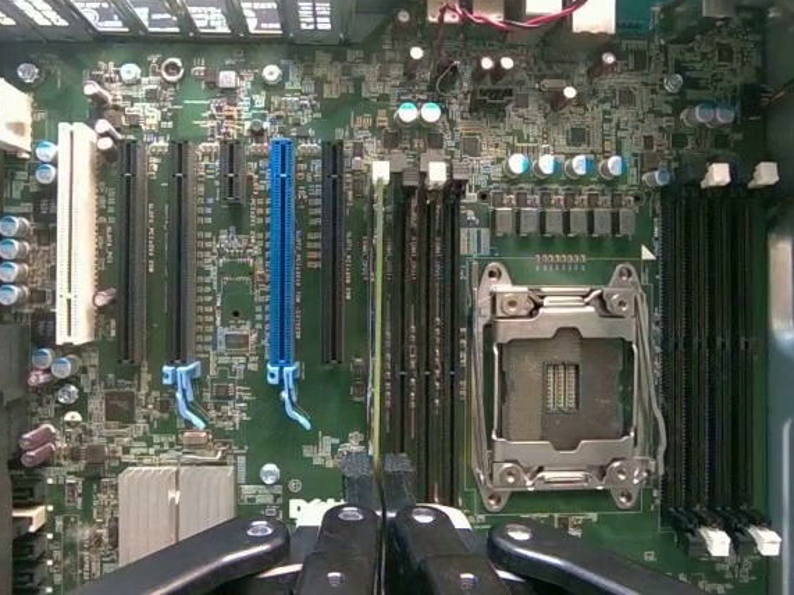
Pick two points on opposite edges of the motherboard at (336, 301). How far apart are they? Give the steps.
Actual size ≈ 32.3 cm
Opposite edges: (6, 305), (765, 298)
Apparent size = sqrt((765 - 6)^2 + (305 - 298)^2) = 759 px
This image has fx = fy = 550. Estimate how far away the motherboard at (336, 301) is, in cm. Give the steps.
Depth = focal length * actual size / apparent size = 550 * 32.3 / 759 = 23.4 cm
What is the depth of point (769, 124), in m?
0.235
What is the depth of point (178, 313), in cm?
21.9
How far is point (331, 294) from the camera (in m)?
0.223
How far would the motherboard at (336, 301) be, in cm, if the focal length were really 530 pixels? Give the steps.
Depth = focal length * actual size / apparent size = 530 * 32.3 / 759 = 22.6 cm
